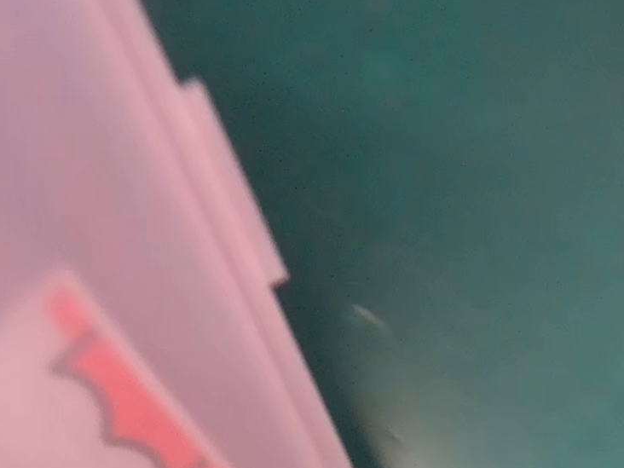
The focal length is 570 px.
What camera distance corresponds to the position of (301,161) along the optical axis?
0.09 meters

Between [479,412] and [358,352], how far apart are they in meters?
0.03

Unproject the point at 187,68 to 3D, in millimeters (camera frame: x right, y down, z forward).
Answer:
(-18, -21, 81)

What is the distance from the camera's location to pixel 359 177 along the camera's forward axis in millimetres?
91

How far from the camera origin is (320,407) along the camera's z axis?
3.69 inches

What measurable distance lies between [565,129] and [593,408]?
0.05m

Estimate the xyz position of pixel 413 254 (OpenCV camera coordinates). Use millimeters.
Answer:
(15, 4, 96)

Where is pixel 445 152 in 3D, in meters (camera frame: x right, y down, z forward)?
(0.019, -0.010, 0.095)

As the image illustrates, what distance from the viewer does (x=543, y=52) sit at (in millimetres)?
98

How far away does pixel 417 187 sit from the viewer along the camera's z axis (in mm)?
95

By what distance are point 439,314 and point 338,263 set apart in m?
0.02

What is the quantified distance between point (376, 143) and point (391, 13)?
16 millimetres

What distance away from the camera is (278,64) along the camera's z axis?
0.09 meters

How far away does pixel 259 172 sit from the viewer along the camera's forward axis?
0.09 metres

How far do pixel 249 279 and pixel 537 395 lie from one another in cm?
5.5

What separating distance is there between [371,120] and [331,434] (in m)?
0.05

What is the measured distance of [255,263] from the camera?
87mm

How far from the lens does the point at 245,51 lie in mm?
83
